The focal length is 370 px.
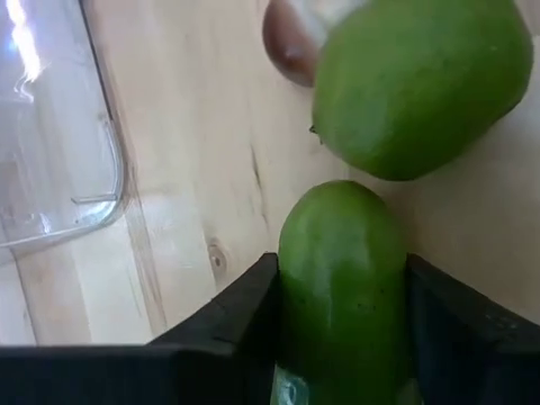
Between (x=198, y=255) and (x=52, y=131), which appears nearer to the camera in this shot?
(x=198, y=255)

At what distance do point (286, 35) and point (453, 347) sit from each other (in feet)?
0.30

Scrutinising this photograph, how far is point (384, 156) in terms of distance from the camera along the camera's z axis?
0.08 m

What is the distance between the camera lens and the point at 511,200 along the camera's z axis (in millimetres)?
97

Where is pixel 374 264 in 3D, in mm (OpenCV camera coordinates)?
(26, 15, 87)

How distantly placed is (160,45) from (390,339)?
0.14 m

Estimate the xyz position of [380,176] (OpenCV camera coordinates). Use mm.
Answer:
(28, -7, 90)

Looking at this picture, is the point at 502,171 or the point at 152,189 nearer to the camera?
the point at 502,171

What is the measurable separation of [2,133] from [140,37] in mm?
114

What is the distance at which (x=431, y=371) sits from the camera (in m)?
0.08

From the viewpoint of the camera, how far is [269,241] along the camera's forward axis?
13.8cm

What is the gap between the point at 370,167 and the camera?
3.44 inches

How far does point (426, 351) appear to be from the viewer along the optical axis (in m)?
0.08

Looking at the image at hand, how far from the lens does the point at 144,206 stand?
16.9 cm

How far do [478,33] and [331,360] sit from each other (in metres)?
0.08

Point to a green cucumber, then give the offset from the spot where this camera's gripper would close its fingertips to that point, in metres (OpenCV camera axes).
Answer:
(340,286), offset (-0.004, 0.000, -0.021)

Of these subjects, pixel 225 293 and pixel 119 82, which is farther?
pixel 119 82

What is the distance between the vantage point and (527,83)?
73 mm
